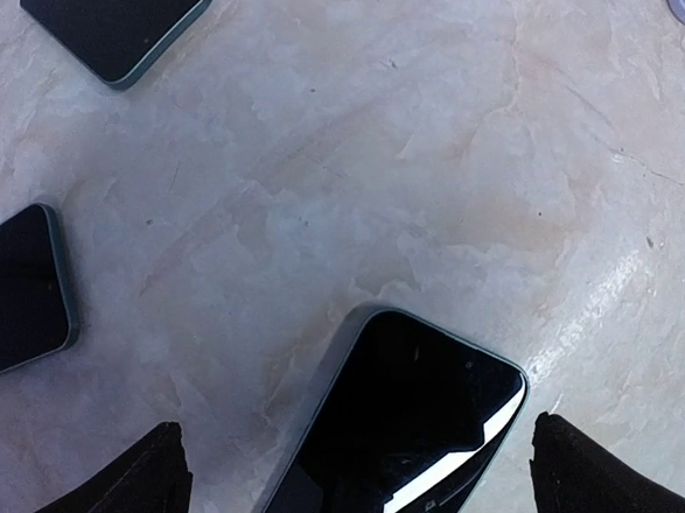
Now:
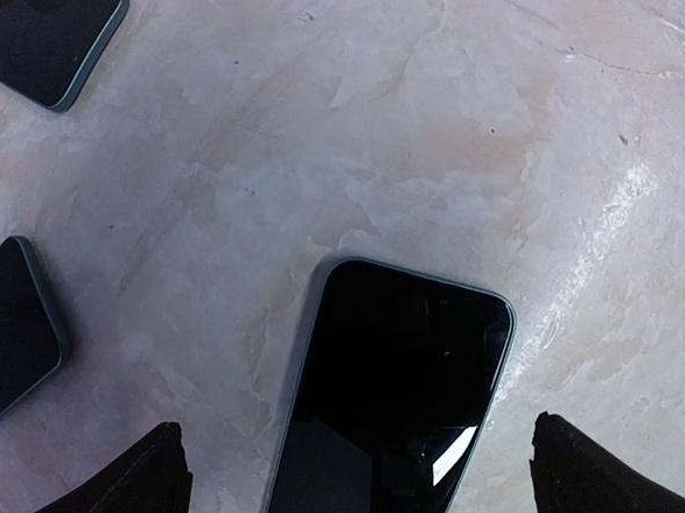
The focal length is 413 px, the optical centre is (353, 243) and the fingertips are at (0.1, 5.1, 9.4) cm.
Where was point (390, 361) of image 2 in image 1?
[406, 411]
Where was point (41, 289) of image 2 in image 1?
[59, 265]
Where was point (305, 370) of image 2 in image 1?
[324, 406]
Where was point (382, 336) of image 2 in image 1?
[404, 386]
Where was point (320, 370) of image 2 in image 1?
[339, 408]
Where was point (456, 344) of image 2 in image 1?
[469, 406]
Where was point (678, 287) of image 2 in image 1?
[670, 383]
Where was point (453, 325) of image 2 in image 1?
[472, 388]
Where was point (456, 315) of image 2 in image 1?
[477, 379]
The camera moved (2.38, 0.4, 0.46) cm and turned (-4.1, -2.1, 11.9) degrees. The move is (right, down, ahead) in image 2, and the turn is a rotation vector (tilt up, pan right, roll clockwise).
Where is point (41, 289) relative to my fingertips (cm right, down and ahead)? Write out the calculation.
In image 1: (59, 265)
Lens distortion: too large to triangulate
Depth: about 15.3 cm
Right of the camera: about -14.5 cm
Down from the camera: about 2.2 cm
From the fingertips = (right, down, depth) - fingertips = (-14.5, 2.2, 15.3) - (0.1, 5.1, 9.4) = (-14.6, -2.9, 5.9) cm
Between the fingers? no
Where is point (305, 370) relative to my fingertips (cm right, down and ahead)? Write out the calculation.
In image 1: (324, 406)
Lens distortion: small
With the camera's turn undone = (324, 406) rotated by (4.1, 2.1, -11.9) degrees = (370, 374)
Disparity in x = 370 - 305 = 65 px
Pixels from centre = 370 - 353 = 17 px
Depth = (focal length * move right - pixels from centre * move ahead) / disparity = (413 * 2.38 - 17 * 0.46) / 65 = (982.94 - 7.82) / 65 = 975.12 / 65 = 15.0 cm
Right of the camera: about -1.8 cm
Down from the camera: about 4.8 cm
From the fingertips = (right, down, depth) - fingertips = (-1.8, 4.8, 15.0) - (0.1, 5.1, 9.4) = (-1.9, -0.3, 5.6) cm
Between the fingers? no
